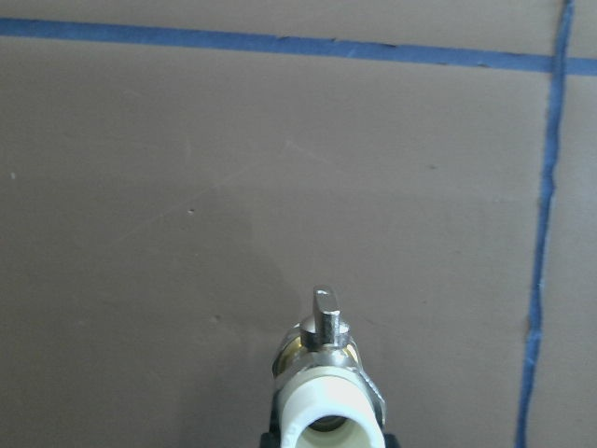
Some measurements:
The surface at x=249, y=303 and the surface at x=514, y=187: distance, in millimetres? 172 mm.
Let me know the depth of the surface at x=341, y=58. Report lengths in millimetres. 247 mm.
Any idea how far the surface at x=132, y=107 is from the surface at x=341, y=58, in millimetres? 121 mm.
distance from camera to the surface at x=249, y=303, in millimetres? 255 mm.
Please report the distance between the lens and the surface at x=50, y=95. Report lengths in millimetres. 240 mm.
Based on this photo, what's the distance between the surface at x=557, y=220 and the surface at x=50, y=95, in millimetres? 302 mm.
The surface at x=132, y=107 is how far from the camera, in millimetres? 243 mm.
